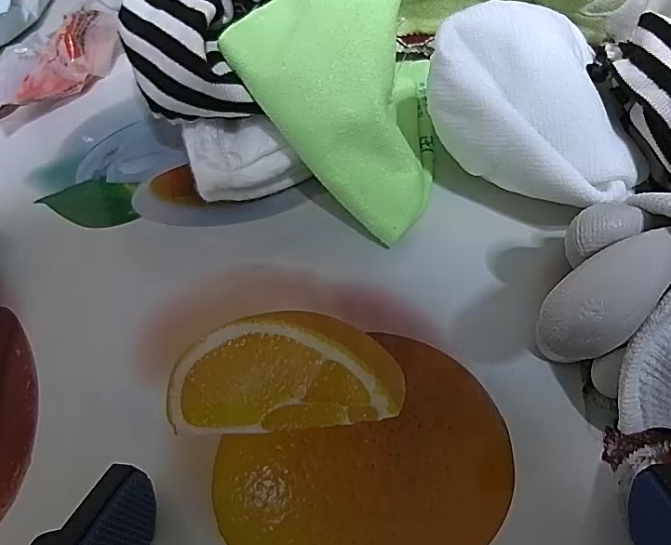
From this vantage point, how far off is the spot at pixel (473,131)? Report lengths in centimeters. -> Looks like 13.4 cm.
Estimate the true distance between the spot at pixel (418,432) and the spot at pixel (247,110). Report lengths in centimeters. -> Around 9.5 cm, point to point.
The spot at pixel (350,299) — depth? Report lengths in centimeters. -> The camera is 14.1 cm from the spot at pixel (350,299).
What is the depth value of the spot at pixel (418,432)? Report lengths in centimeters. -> 11.7 cm from the camera.
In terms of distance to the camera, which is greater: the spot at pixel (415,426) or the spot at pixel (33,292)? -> The spot at pixel (33,292), I'd say.
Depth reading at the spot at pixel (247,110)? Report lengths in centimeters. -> I'd estimate 15.2 cm.
